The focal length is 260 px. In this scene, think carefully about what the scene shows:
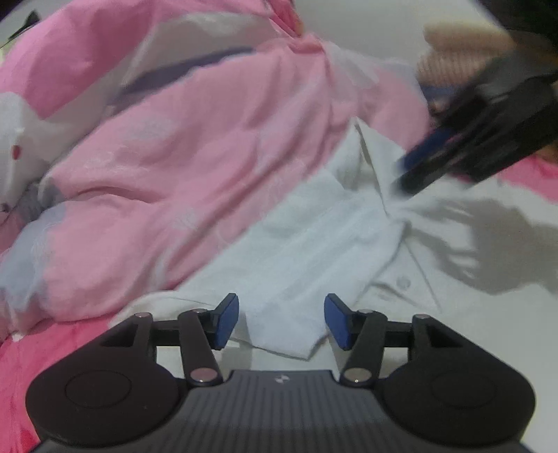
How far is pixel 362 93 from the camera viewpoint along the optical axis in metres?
0.279

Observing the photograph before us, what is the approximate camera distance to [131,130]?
9.78 inches

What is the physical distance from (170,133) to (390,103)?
0.896ft

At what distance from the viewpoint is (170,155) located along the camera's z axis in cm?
24.4

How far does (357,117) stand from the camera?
26.6 cm

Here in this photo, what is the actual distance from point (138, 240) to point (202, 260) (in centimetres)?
6.3

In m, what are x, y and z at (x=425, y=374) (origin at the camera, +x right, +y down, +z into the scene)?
(0.039, 0.037, 0.055)

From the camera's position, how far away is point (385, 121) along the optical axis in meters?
0.274

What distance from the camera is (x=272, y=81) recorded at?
0.849 feet

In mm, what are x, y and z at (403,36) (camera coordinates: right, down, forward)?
(641, -1046, 928)

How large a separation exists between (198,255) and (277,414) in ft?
0.550

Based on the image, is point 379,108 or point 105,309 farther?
point 379,108

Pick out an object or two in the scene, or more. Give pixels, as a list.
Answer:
- white button-up shirt (313, 236)
- deep pink bedsheet (52, 347)

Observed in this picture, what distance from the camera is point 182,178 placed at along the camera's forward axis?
215mm

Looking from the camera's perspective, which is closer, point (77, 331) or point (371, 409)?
point (371, 409)

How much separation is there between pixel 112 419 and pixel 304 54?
1.214 ft

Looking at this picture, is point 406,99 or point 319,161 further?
point 406,99

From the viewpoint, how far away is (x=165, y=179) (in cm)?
22.0
